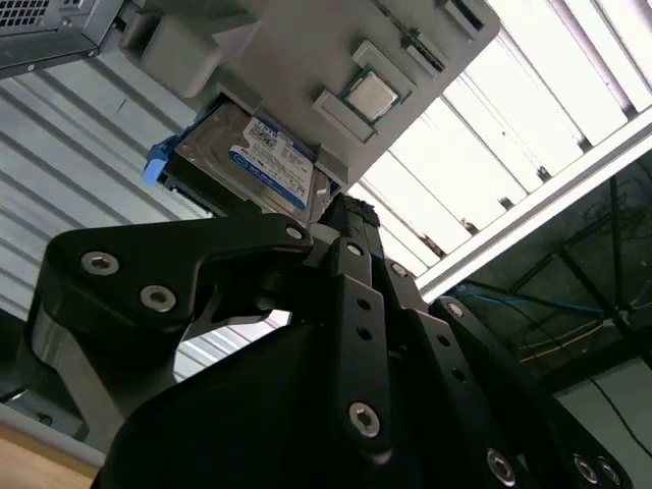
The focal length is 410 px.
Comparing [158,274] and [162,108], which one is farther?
[162,108]

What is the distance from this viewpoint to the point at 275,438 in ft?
0.20

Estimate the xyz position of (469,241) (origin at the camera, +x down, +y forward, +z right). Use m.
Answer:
(-0.001, 0.408, 0.146)

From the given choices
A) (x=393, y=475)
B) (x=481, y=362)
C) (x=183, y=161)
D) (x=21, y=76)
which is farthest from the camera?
(x=21, y=76)

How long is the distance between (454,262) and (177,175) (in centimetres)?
30.2

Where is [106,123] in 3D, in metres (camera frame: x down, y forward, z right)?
(-0.107, 0.359, -0.195)

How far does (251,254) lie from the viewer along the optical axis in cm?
9.8

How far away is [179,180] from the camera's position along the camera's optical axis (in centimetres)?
21.6

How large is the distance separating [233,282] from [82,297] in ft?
0.13

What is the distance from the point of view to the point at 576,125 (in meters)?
0.34

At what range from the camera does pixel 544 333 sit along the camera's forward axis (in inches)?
58.80

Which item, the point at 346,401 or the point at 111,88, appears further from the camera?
the point at 111,88

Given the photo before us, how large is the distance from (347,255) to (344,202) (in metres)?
0.04

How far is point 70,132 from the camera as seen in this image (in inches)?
14.39

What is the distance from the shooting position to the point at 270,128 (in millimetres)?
319

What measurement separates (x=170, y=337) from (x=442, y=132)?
330mm

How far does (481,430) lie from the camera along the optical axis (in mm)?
70

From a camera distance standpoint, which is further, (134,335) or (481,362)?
(481,362)

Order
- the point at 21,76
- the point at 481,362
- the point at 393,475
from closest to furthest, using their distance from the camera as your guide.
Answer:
1. the point at 393,475
2. the point at 481,362
3. the point at 21,76

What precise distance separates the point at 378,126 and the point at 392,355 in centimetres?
27.5

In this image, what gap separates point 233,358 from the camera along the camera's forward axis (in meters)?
0.07

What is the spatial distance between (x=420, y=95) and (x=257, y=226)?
265 millimetres

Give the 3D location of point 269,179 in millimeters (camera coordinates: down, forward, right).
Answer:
(-40, 255, -34)
